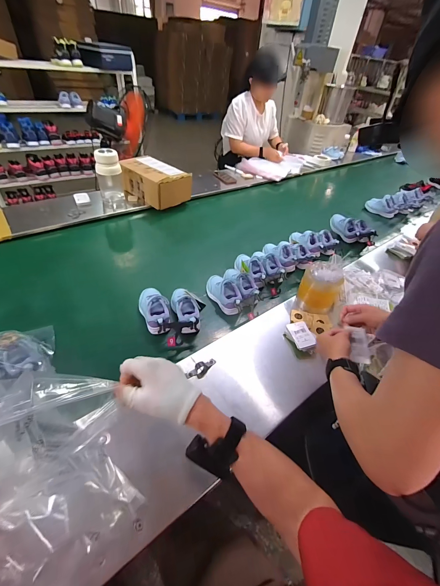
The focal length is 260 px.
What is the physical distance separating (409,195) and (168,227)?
52.88 inches

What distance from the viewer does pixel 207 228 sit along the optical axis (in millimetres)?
1178

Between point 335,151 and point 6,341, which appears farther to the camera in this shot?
point 335,151

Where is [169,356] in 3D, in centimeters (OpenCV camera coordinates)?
(-12.6, 15.8, 66.0)

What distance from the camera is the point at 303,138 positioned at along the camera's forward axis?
83.32 inches

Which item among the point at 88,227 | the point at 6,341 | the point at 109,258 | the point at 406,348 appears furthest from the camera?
the point at 88,227

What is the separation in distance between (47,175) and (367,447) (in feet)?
8.150

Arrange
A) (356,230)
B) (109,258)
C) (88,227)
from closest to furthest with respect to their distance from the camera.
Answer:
(109,258), (88,227), (356,230)

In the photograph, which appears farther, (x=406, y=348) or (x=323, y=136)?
(x=323, y=136)

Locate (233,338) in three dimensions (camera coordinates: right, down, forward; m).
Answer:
(0.036, 0.120, 0.693)

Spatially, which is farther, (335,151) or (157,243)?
(335,151)

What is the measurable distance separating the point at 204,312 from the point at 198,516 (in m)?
0.468

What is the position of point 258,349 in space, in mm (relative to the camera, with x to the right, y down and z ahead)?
(100, 145, 684)

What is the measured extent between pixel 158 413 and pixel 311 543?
22.8 centimetres

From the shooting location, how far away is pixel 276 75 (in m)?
1.509

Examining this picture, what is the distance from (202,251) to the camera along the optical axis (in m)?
1.053

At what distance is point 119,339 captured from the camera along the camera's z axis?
68.7 centimetres

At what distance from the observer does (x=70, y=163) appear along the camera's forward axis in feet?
6.661

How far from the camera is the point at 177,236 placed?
43.43 inches

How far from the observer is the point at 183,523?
1.677 feet

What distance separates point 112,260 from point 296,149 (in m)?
1.991

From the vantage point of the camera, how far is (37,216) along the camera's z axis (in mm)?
1037

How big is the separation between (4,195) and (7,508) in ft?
7.755
